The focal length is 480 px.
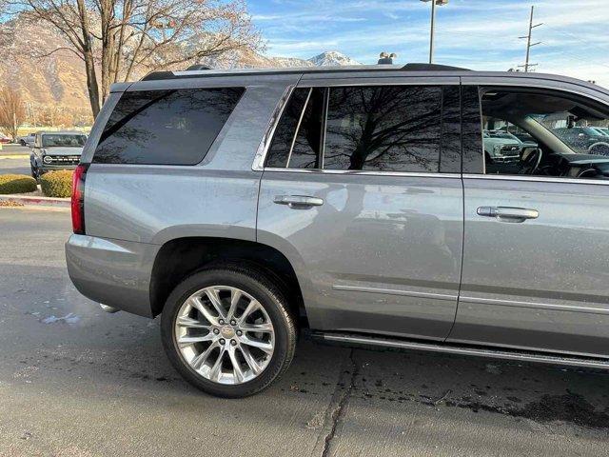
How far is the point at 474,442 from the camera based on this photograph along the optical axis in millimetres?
2623

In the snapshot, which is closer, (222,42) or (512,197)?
(512,197)

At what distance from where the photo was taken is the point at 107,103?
3.25 meters

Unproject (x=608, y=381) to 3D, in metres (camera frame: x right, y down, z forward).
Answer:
(2.07, 1.04, 3.23)

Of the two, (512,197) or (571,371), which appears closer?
(512,197)

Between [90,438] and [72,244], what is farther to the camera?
[72,244]

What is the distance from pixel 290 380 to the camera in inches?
129

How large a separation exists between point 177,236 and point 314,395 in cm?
135

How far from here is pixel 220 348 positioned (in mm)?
3068

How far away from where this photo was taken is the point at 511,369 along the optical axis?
3.44 meters

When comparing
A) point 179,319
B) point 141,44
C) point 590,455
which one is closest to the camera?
point 590,455

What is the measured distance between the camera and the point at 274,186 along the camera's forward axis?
2.78 metres

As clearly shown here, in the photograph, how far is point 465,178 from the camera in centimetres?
261

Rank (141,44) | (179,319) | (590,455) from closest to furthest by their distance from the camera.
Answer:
(590,455), (179,319), (141,44)

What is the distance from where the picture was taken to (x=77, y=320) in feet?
14.1

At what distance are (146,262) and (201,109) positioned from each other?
3.40 feet

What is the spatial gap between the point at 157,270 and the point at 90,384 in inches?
36.7

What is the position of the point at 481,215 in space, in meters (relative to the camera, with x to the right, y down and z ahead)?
(0.95, -0.07, 2.54)

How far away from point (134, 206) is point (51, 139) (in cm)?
1602

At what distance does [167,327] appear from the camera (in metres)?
3.03

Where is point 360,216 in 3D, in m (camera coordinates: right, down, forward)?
(0.31, -0.07, 2.67)

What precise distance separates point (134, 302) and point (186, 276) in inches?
16.0

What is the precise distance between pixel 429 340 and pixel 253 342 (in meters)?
1.08
